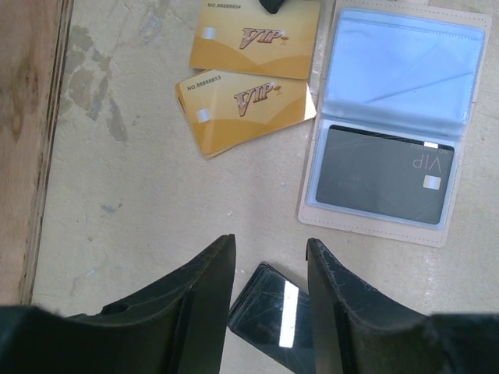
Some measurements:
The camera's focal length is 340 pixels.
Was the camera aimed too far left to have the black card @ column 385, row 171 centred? yes
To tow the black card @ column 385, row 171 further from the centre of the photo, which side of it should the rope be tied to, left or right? right
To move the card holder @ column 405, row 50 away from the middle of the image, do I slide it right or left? right
